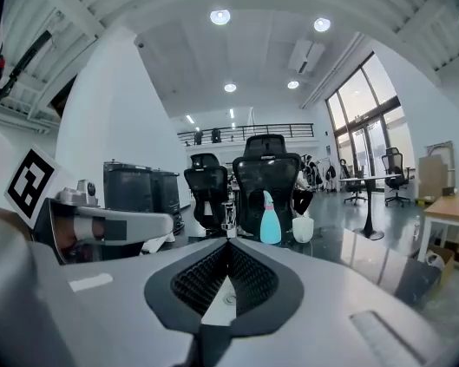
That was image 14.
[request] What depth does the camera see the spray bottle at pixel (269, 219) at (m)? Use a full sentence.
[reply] Looking through the camera, the spray bottle at pixel (269, 219) is about 0.49 m away.
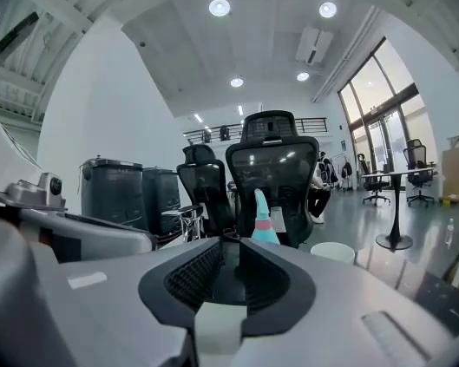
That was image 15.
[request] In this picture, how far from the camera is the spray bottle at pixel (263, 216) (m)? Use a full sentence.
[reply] Relative to the camera, the spray bottle at pixel (263, 216) sits at a depth of 0.23 m.
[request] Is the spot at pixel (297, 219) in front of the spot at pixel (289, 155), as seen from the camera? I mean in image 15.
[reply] No
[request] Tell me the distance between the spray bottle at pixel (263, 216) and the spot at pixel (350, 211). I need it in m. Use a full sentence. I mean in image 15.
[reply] From the spray bottle at pixel (263, 216) to the spot at pixel (350, 211) it is 3.02 m.
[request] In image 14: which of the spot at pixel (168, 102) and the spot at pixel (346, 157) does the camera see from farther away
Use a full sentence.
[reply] Looking at the spot at pixel (168, 102) and the spot at pixel (346, 157), the one further back is the spot at pixel (168, 102).
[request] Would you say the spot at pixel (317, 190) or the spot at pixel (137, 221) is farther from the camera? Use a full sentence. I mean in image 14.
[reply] Of the spot at pixel (317, 190) and the spot at pixel (137, 221), the more remote from the camera is the spot at pixel (317, 190).
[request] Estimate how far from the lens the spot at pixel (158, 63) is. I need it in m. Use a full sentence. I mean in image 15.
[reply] The z-distance from the camera to the spot at pixel (158, 63) is 3.30 m.
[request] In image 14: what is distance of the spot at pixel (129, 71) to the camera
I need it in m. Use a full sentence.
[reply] From where the picture was taken, the spot at pixel (129, 71) is about 1.53 m away.
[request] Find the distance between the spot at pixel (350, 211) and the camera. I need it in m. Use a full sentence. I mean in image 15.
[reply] In camera coordinates, the spot at pixel (350, 211) has a depth of 2.05 m.
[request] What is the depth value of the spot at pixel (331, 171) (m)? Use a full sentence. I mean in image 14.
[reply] Measured from the camera, the spot at pixel (331, 171) is 4.45 m away.
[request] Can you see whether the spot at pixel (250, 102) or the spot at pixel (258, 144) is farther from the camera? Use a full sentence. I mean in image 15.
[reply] Of the spot at pixel (250, 102) and the spot at pixel (258, 144), the one sitting further away is the spot at pixel (250, 102).
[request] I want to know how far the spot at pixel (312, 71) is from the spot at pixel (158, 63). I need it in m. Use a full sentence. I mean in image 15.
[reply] Measured point to point, the spot at pixel (312, 71) and the spot at pixel (158, 63) are 5.94 m apart.
